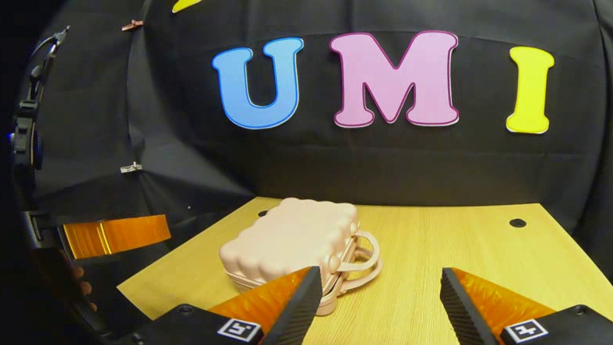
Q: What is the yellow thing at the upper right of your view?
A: It is a yellow letter I on the black backdrop.
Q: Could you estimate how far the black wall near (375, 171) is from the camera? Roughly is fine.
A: around 753 millimetres
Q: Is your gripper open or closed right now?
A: It's open.
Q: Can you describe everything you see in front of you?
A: A pale pink case with rounded bumps and loop handles sits on a light wood-grain table. Behind it hangs a black backdrop with large colourful letters, a blue U, a pink M and a yellow I. My two orange-padded gripper fingers show at the bottom, and part of another device with an orange piece is at the left.
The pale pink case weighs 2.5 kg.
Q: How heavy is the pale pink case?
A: 2.5 kg
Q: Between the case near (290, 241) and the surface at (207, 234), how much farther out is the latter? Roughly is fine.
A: around 320 millimetres
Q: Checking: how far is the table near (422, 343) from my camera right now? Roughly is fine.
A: around 299 millimetres
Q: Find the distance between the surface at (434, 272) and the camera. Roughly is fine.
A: around 469 millimetres
